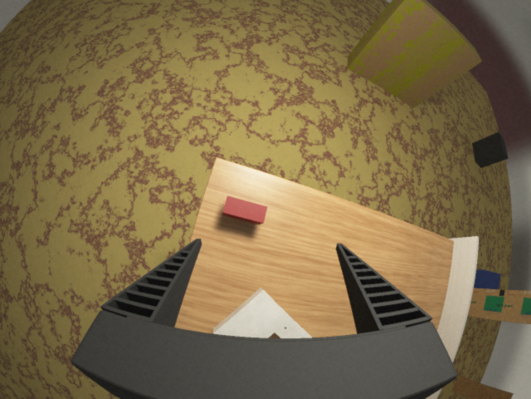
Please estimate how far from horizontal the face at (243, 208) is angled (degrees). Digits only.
0

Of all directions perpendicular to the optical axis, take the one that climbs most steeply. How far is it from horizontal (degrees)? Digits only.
16

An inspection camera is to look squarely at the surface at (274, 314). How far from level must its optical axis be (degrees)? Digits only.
90

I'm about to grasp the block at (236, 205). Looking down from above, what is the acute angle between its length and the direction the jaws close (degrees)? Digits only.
11

